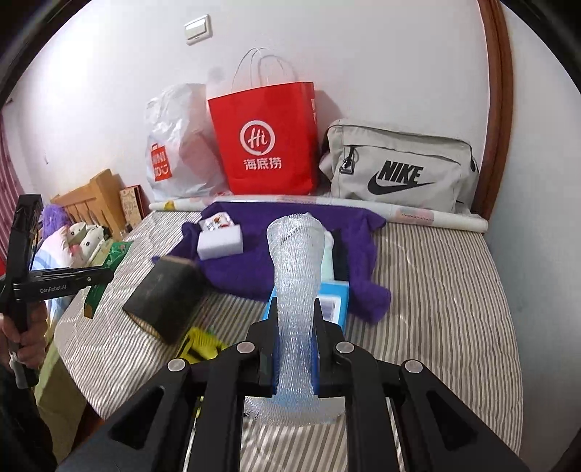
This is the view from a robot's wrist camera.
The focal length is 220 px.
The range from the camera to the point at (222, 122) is 18 inches.
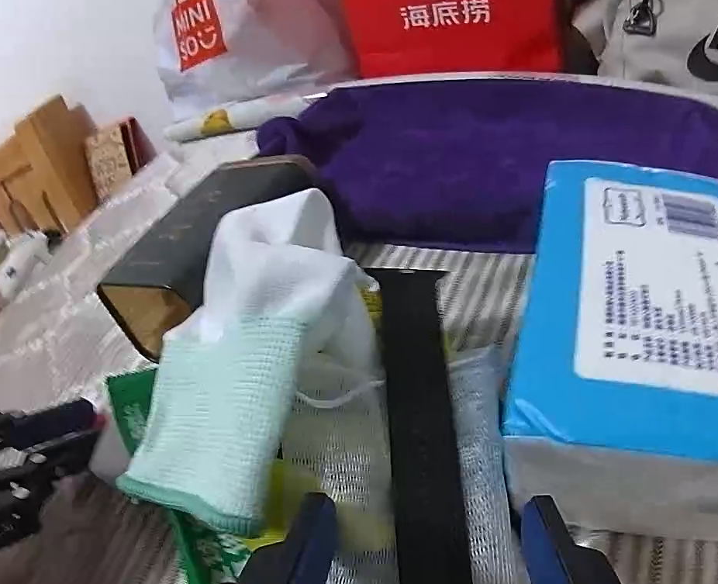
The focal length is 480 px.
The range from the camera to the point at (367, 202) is 11 inches.
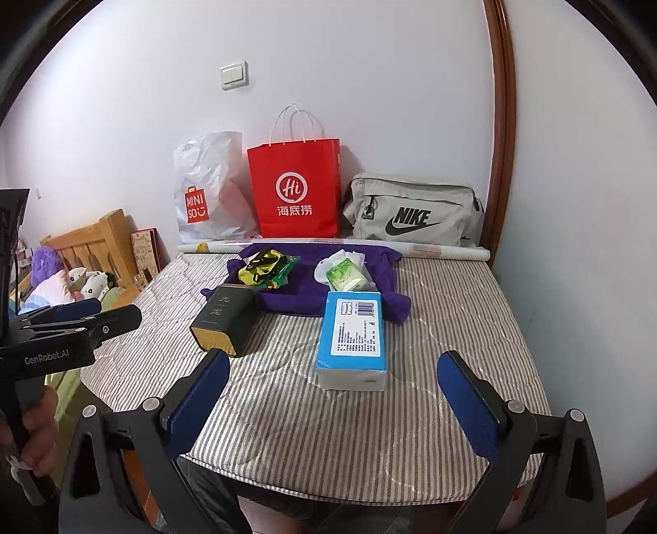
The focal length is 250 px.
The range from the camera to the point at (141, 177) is 29 inches.
